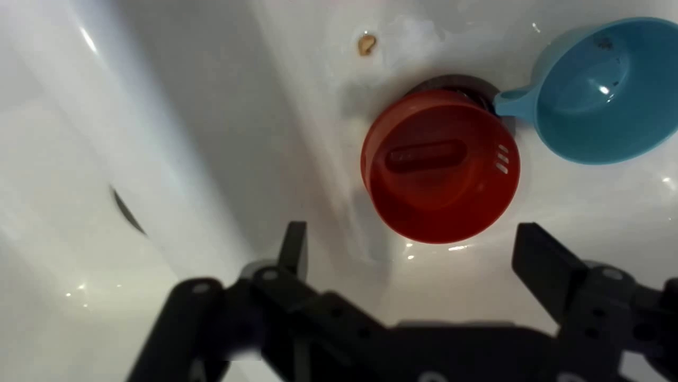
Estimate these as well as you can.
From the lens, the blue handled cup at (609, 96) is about 30.0 centimeters away.
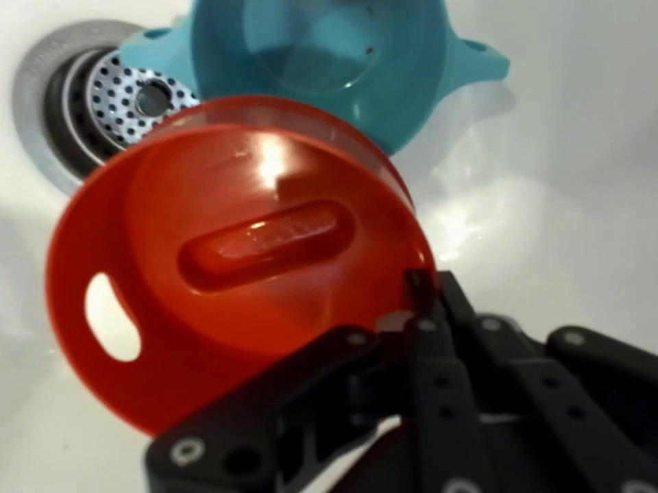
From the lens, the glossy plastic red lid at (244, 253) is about 19.6 centimeters away.
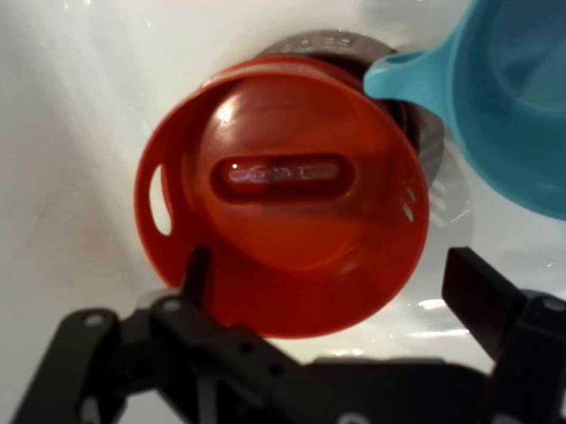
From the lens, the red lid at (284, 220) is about 23.7 centimeters away.
